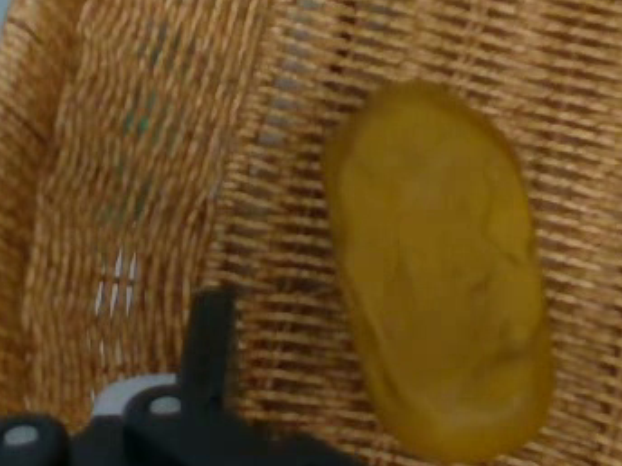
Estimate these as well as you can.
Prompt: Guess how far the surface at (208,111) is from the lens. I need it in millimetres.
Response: around 318 mm

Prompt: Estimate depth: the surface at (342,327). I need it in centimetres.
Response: around 30.2 cm

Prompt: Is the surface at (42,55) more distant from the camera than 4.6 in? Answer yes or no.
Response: yes

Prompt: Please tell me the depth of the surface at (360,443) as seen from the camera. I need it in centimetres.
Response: around 29.3 cm

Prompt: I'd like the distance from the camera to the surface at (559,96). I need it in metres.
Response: around 0.310 m

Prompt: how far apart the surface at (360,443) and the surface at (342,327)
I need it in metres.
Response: around 0.031 m

